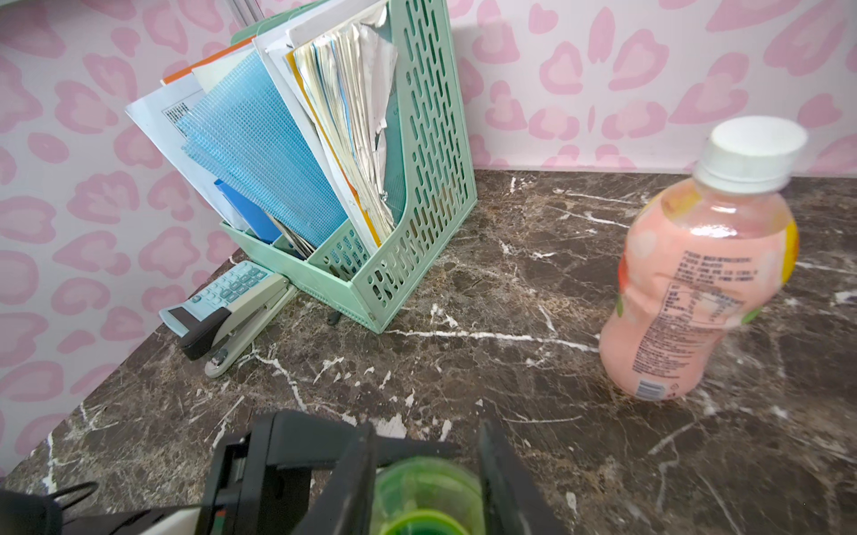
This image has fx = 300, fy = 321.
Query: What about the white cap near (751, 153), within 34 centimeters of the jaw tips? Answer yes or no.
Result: yes
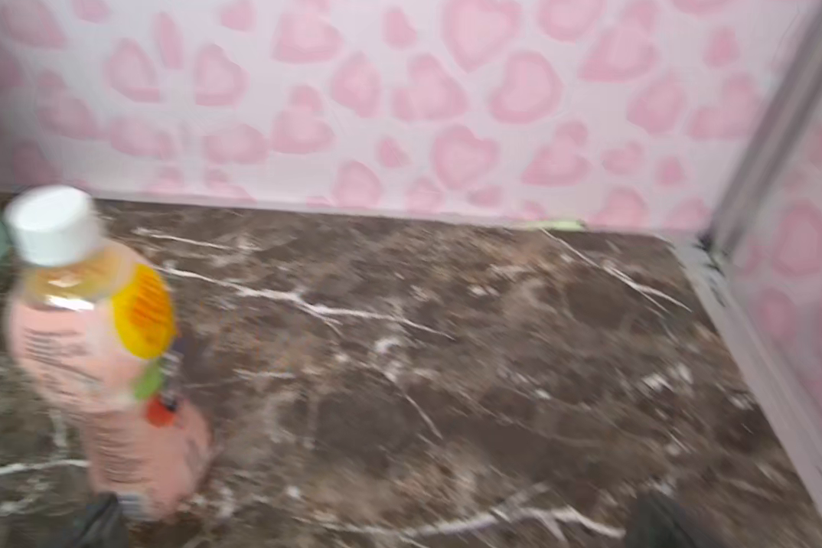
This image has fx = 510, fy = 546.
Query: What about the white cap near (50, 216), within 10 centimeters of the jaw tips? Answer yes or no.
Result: no
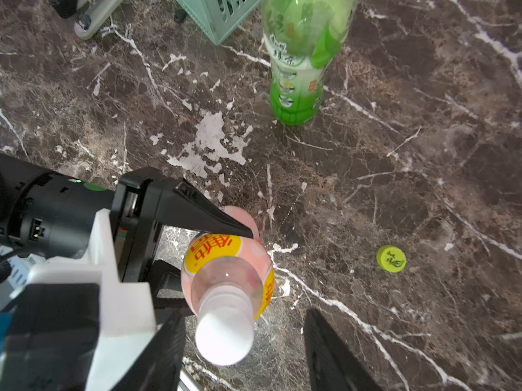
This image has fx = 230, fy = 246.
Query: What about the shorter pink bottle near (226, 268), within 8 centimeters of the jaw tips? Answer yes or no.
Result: yes
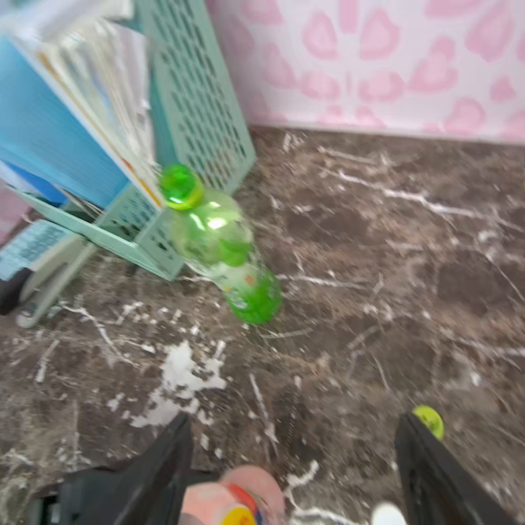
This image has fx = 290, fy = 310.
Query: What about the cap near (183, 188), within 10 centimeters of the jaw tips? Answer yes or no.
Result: no
